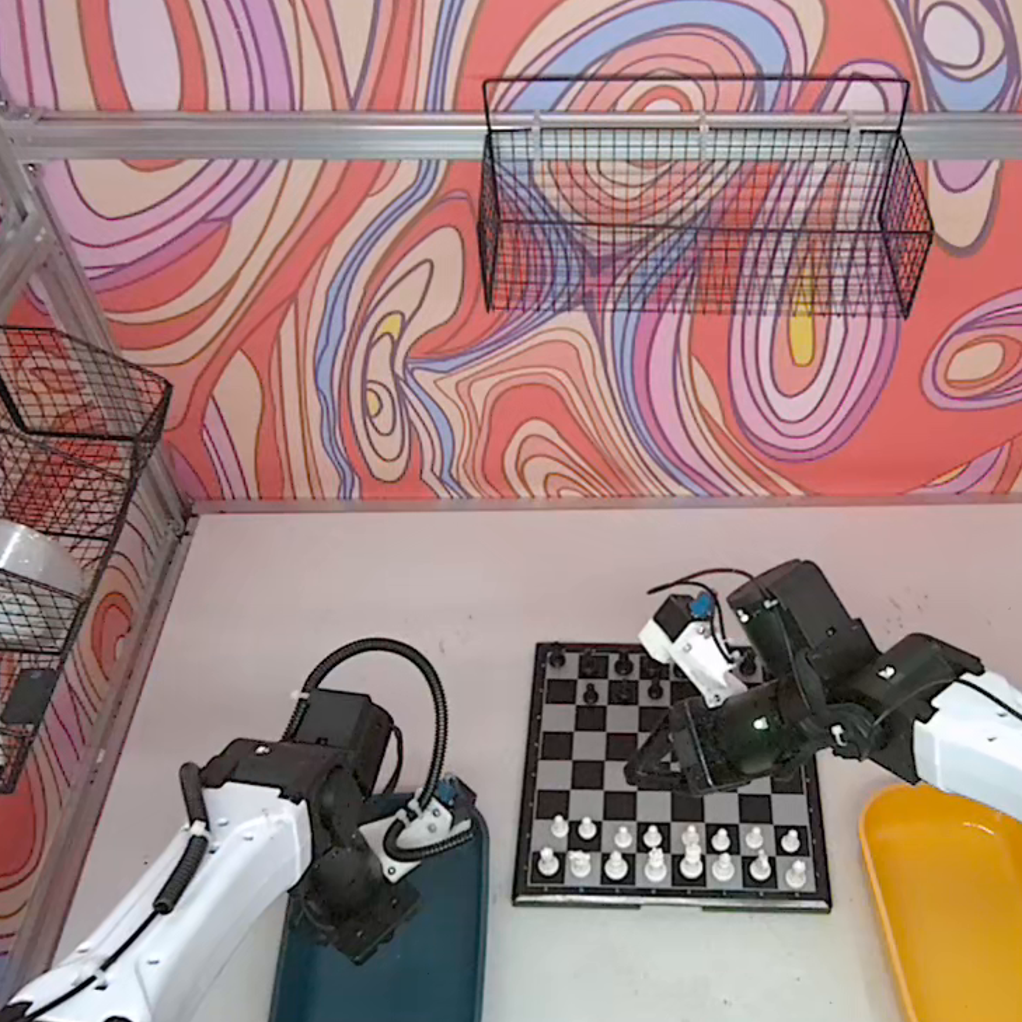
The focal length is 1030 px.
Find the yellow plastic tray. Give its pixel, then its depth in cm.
(994, 958), 89.7 cm
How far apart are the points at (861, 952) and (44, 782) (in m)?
0.788
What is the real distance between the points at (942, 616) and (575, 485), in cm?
45.9
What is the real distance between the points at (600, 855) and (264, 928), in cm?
28.8
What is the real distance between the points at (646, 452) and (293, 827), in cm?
75.6
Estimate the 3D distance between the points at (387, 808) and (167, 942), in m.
0.283
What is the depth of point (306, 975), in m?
0.866
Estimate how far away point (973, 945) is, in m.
0.896
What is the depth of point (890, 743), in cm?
61.5
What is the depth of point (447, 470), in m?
1.238
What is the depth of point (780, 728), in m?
0.714
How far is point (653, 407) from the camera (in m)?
1.183
